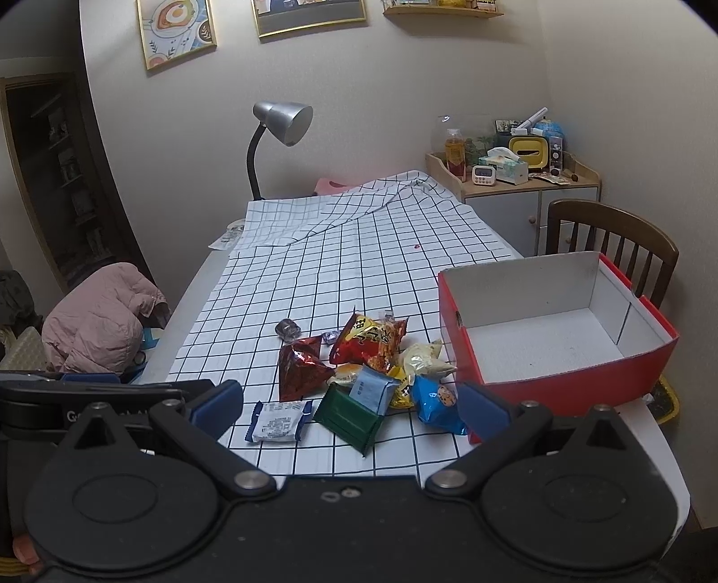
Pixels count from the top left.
> Report the depth value at the spot at pixel x=494, y=411. Measure in centimeters. Round it. Just the number.
10
> Next: depth of the box at x=557, y=332 minus depth of the green packet at x=352, y=415. Measure in centimeters. Round it. Just the number.
7
> Does the gap between the lens and the spot at pixel x=599, y=313 exceed 90 cm?
No.
> Which sits further from the lens, the spot at pixel x=369, y=36 or the spot at pixel x=165, y=192?
spot at pixel x=165, y=192
> Checking: how far is the spot at pixel x=140, y=367 from my camera right now? Measure in centimeters. Round it. Just the number.
102
> Straight-line distance, the green packet at x=352, y=415 to the box at x=557, y=332? Measure in centimeters. Round it. Just the number.
34
> Say how far the spot at pixel x=494, y=411 is from the spot at pixel x=347, y=210. Measure in centimeters. Round it. Just the number.
99
> is the spot at pixel x=347, y=210 further away than 200 cm from cam
No.
